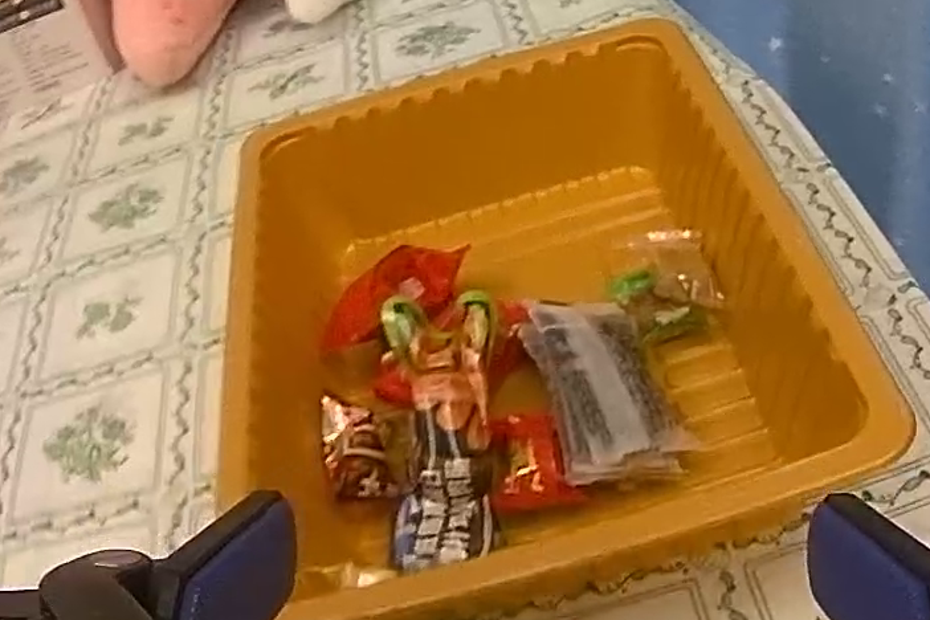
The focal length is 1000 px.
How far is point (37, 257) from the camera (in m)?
0.532
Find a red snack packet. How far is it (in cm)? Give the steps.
Position in the image: (411, 272)
Opposite edges: (330, 312), (460, 264)
Apparent span = √((460 - 330)² + (312 - 264)²) = 139 px
Actual span ≈ 5.8 cm
Depth = focal length × actual span / apparent span = 1000 × 5.8 / 139 = 41.7 cm
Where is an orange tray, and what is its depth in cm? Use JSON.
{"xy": [529, 159], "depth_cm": 47.7}
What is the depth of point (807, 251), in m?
0.331
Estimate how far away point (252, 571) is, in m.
0.109
